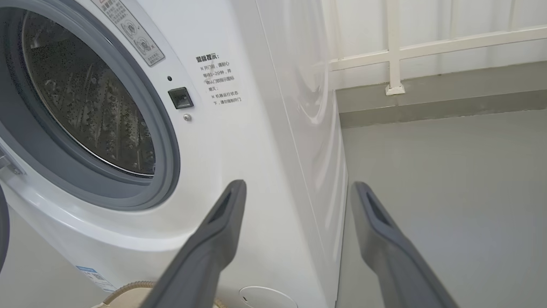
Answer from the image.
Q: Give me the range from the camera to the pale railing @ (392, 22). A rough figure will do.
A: 827 millimetres
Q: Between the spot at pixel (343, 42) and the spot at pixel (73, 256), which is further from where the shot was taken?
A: the spot at pixel (343, 42)
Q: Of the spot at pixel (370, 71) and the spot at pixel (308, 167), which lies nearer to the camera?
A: the spot at pixel (308, 167)
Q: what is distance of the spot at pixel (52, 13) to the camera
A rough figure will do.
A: 262 millimetres
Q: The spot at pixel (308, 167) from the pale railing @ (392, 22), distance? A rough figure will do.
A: 733 millimetres
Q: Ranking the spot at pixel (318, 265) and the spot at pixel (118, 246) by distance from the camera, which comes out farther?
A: the spot at pixel (118, 246)
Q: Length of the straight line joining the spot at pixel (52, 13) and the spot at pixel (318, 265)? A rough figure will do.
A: 439 millimetres
